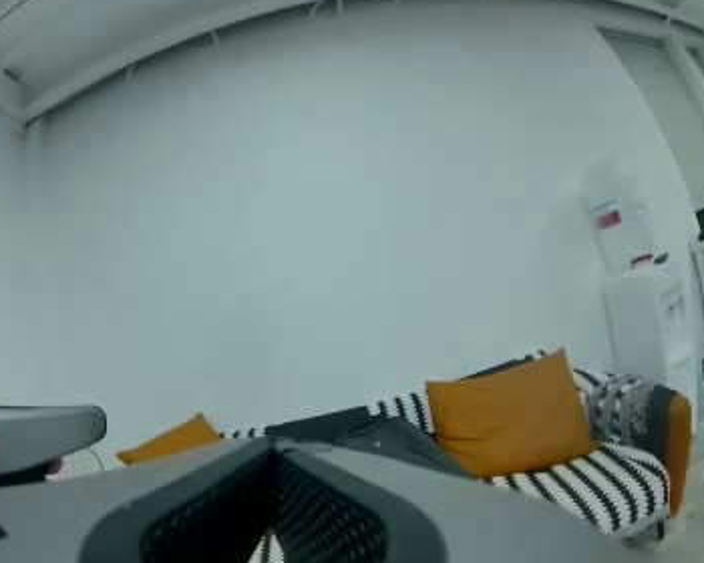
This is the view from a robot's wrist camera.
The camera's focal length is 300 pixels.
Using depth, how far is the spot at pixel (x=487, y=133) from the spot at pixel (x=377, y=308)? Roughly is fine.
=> Approx. 1.05 meters.
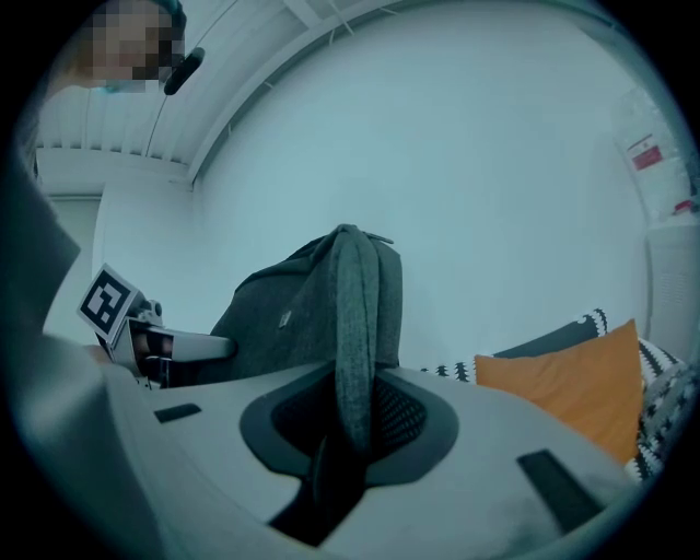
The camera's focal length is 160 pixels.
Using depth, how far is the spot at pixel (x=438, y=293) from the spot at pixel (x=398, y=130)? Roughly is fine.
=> Approx. 0.65 meters.
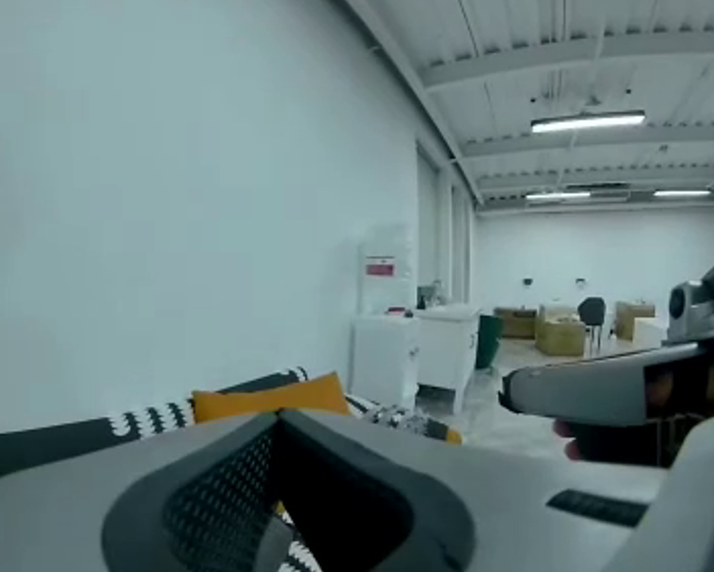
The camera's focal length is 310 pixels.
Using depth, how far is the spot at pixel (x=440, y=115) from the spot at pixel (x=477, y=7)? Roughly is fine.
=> Approx. 1.26 meters.
